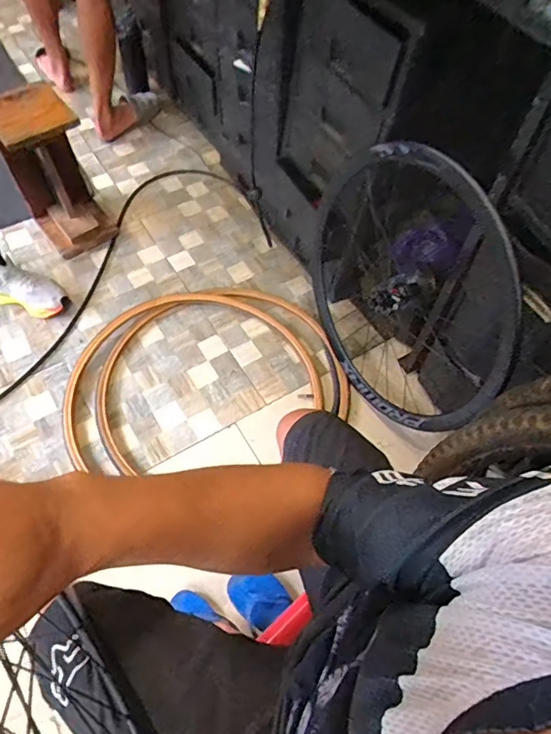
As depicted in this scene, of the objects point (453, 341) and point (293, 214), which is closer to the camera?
point (453, 341)

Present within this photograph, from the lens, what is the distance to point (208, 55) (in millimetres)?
1575

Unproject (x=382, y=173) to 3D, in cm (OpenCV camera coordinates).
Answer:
(23.7, -42.7, 113.6)

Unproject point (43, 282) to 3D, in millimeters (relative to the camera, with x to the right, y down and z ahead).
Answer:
(-639, -232, 1413)

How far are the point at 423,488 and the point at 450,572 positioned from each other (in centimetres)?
6.3

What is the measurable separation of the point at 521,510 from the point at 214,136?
6.028 ft

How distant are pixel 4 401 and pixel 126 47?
143.5 cm

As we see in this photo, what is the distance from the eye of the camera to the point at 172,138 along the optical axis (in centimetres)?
187.4

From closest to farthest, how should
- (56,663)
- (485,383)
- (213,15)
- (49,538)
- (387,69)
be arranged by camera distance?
(49,538) < (56,663) < (387,69) < (485,383) < (213,15)

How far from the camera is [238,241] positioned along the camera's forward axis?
1603mm

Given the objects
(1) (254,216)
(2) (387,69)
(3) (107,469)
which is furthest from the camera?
(1) (254,216)

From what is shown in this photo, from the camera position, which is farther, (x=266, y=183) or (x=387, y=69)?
(x=266, y=183)

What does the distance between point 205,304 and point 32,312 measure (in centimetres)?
48.5

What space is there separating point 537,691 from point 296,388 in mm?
1133

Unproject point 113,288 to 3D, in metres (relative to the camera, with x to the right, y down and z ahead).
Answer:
(-0.481, -0.232, 1.521)

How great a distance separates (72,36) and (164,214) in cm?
107.8

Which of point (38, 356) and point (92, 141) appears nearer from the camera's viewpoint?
point (38, 356)

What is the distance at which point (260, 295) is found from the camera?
1471mm

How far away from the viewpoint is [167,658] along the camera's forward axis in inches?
22.29

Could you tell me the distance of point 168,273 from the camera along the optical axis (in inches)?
61.82

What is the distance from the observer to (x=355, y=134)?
1.167 meters

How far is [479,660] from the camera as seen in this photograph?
23.6 cm

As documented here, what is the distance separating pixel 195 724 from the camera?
535mm
